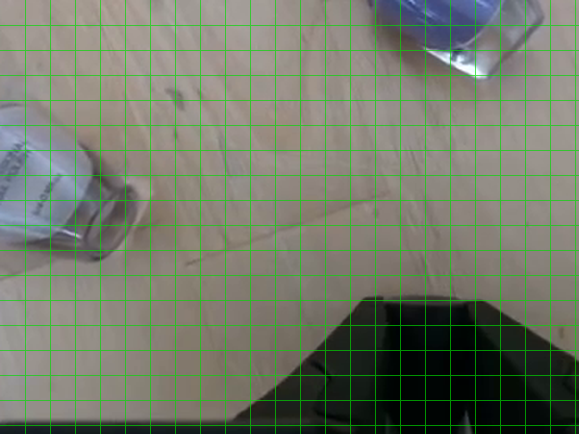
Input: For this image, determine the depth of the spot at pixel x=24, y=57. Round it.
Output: Approximately 10 cm.
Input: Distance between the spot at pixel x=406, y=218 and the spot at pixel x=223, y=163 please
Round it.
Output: Approximately 4 cm.
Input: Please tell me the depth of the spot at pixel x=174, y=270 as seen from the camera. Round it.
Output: Approximately 10 cm.
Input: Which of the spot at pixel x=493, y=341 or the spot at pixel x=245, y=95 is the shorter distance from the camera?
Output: The spot at pixel x=493, y=341.
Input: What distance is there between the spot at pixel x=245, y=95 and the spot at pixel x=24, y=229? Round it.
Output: Approximately 5 cm.
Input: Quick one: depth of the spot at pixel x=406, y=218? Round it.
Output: Approximately 10 cm.
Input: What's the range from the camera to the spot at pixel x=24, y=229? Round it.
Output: Approximately 10 cm.
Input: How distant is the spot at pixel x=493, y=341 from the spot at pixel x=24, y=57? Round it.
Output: Approximately 10 cm.
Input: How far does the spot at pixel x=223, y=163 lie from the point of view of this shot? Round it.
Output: Approximately 10 cm.
